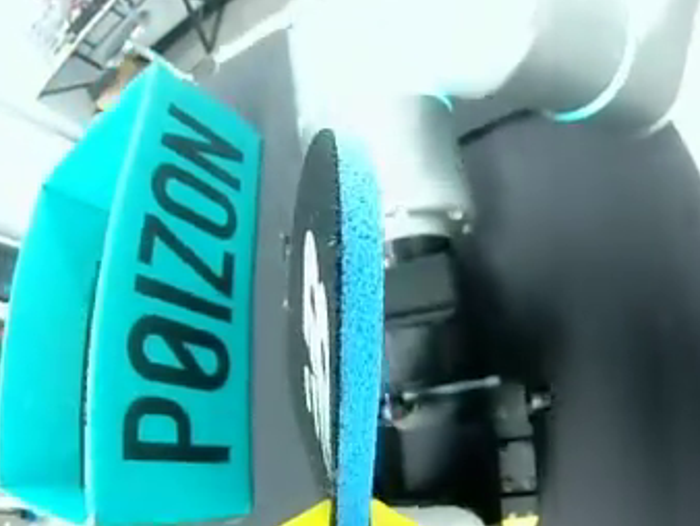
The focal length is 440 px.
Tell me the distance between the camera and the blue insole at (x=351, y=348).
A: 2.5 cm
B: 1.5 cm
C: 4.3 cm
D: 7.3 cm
D

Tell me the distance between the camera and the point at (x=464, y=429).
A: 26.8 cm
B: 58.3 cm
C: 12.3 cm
A

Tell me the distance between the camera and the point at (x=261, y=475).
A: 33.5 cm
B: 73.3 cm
A

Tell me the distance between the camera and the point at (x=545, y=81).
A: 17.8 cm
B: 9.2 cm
A

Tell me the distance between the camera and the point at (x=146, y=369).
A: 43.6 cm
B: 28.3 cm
B

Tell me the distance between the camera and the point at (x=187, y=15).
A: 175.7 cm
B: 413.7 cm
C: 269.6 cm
C

